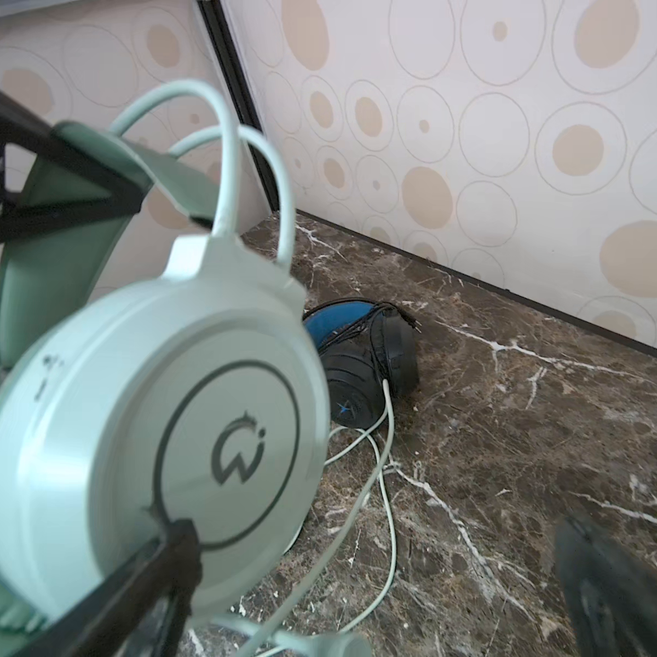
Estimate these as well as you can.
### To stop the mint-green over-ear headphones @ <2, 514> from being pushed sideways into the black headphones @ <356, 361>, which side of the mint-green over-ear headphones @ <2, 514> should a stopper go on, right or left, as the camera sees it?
right

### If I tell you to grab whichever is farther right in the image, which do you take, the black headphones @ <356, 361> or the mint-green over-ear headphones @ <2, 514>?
the black headphones

